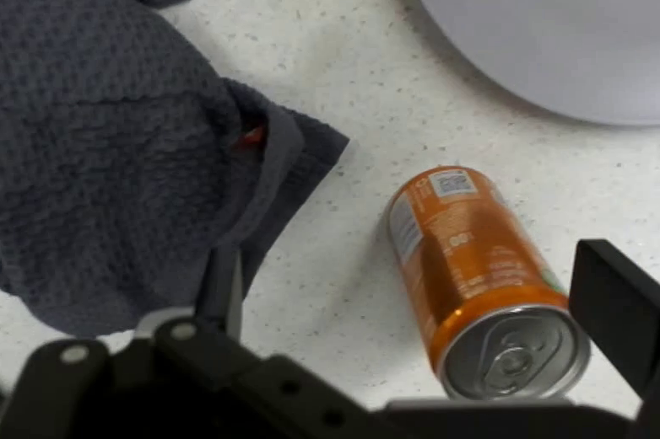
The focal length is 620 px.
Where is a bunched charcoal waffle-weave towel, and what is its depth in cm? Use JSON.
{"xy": [57, 120], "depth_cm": 19.8}
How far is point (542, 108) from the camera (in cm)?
28.4
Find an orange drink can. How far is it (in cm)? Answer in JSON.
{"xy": [471, 265], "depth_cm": 23.1}
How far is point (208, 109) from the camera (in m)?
0.23
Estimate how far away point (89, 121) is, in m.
0.20
